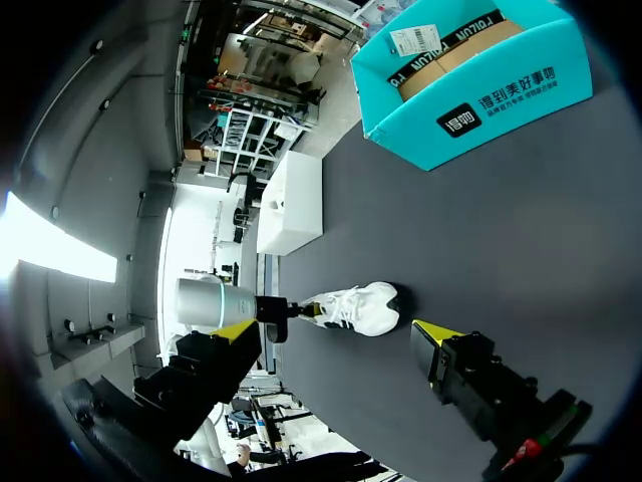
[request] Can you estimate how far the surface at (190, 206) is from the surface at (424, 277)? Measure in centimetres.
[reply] 535.4
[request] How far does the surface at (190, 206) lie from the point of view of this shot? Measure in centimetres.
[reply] 411.4
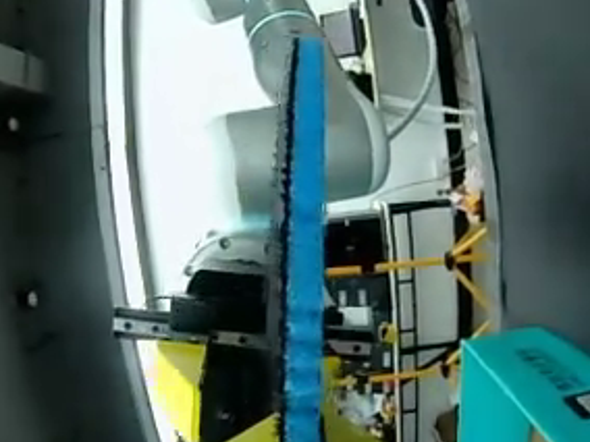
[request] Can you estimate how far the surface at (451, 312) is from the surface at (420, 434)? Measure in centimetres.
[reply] 110.6
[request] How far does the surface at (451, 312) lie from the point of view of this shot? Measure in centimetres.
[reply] 324.8
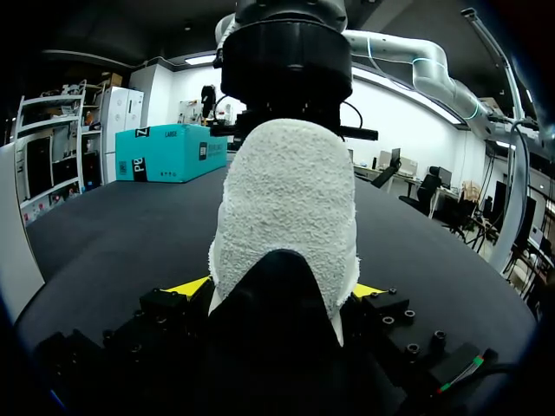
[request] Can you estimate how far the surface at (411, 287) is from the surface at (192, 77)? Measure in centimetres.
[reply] 427.5
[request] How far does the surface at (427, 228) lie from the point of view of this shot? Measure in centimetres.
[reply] 31.4
